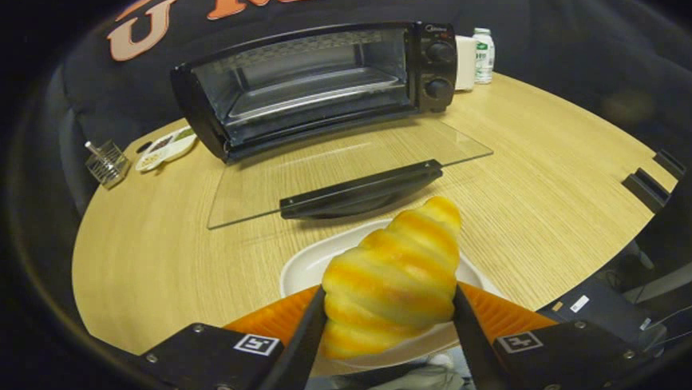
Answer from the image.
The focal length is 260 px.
point-to-point distance the black toaster oven at (310, 85)–the white plate at (307, 265) = 32 centimeters
the small bottle at (482, 55) distance from viewpoint = 49 centimeters
measured depth of the black toaster oven at (310, 85) = 39 centimeters
the white plate at (307, 265) distance from viewpoint = 22 centimeters
